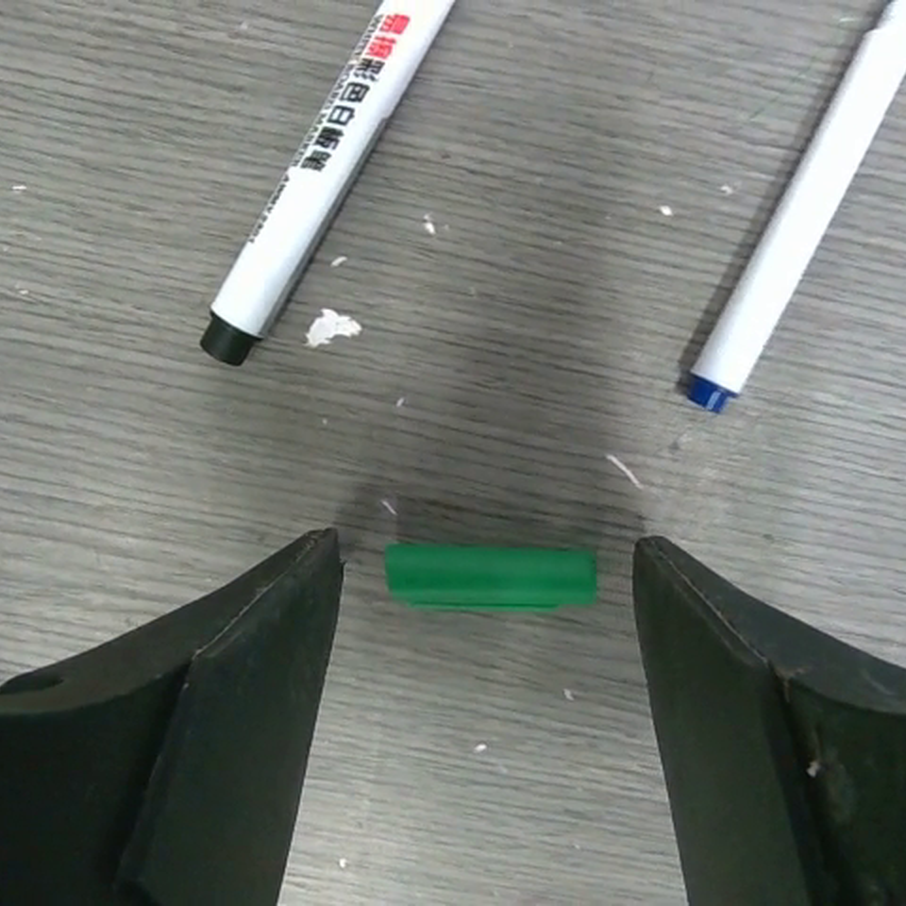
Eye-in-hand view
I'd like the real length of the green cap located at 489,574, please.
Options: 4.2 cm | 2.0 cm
4.2 cm
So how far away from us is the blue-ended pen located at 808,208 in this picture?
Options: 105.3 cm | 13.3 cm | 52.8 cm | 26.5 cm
13.3 cm
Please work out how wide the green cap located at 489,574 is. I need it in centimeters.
1.3 cm.
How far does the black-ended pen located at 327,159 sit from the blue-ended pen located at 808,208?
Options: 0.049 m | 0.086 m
0.086 m
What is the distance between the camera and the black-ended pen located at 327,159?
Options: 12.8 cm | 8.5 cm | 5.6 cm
12.8 cm
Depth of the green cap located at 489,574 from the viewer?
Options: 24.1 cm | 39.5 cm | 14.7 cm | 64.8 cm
14.7 cm
